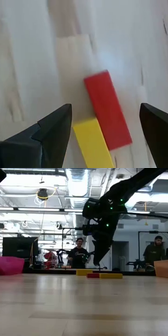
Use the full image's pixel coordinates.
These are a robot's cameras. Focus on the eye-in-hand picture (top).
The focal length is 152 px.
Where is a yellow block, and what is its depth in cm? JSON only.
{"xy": [92, 143], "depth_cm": 14.2}
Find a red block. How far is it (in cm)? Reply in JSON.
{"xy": [106, 108], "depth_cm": 14.6}
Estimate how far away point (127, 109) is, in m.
0.157
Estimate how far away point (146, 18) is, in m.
0.156
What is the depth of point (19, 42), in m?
0.153
